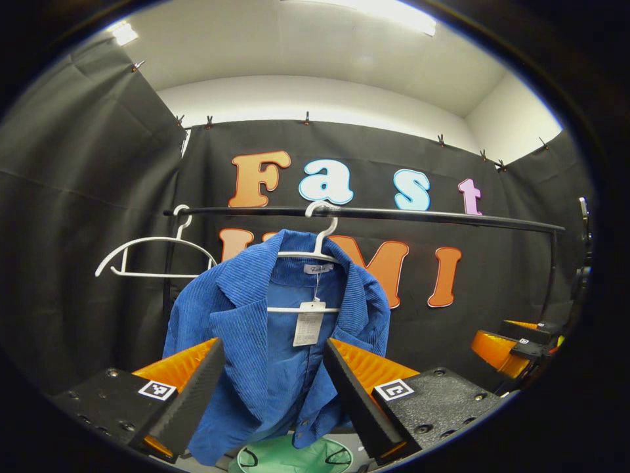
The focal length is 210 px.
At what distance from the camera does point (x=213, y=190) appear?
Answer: 0.847 metres
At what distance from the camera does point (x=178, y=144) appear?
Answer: 0.850 metres
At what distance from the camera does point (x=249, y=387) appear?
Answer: 0.190 metres
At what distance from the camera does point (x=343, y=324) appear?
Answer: 0.297 metres
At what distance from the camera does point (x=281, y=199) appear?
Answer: 0.840 metres
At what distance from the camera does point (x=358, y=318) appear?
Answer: 0.306 metres
